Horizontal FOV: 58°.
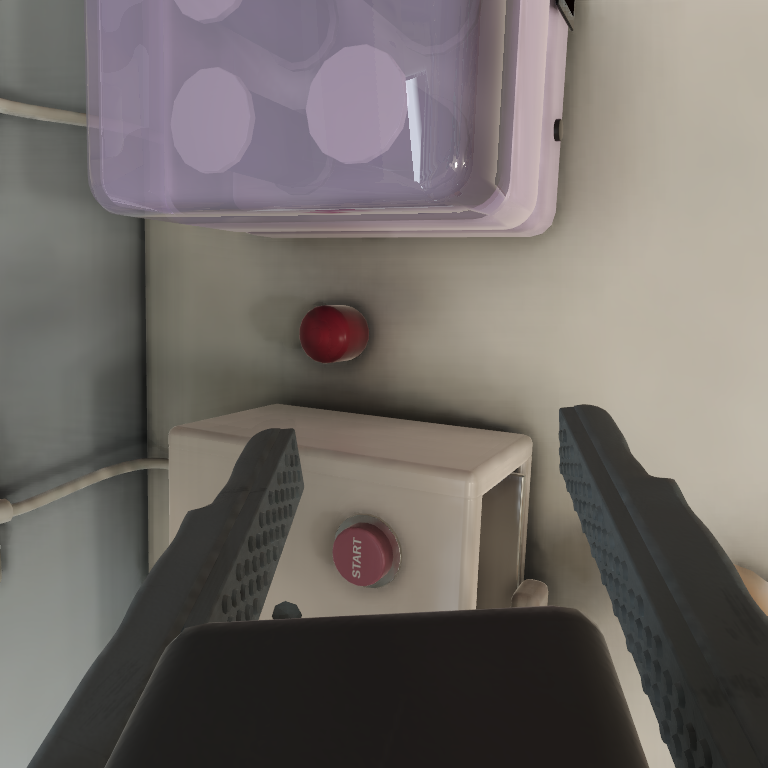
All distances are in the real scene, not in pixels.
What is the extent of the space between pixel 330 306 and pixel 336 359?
0.99 inches

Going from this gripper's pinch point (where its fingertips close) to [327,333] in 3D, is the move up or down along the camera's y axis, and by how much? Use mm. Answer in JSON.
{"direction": "up", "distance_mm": 39}

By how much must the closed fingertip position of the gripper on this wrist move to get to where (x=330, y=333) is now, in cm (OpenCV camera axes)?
(-3.5, -3.9, 15.1)

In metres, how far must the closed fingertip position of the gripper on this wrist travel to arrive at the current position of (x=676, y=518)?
0.067

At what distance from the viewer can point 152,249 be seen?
398mm

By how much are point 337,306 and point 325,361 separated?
0.027 meters

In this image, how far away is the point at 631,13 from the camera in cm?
27.3

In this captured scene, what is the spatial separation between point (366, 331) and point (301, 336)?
0.105 ft

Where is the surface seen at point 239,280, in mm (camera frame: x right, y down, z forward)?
(-79, -56, 373)

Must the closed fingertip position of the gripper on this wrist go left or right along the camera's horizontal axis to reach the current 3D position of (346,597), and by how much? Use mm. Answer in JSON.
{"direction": "left", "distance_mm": 25}

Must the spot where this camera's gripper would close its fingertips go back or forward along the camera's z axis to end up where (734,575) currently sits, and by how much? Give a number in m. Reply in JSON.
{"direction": "back", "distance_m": 0.070}

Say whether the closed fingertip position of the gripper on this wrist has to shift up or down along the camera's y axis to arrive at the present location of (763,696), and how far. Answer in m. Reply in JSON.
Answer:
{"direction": "down", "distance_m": 0.019}

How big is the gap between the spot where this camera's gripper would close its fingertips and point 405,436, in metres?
0.122

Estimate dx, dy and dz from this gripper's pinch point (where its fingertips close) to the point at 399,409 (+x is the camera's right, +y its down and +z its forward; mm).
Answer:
(-3, -3, 170)

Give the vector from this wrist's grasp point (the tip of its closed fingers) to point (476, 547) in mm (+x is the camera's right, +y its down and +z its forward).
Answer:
(22, 42, 73)

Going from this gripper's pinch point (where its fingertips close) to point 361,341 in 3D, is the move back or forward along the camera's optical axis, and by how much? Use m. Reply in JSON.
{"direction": "forward", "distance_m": 0.166}

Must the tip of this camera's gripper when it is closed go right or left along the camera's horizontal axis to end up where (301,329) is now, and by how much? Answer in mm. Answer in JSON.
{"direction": "left", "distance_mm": 50}

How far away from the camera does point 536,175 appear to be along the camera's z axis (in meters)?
0.248

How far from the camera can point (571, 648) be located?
44mm

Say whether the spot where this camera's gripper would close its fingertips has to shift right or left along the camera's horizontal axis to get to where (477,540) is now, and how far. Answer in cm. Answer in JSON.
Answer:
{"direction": "right", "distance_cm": 2.2}
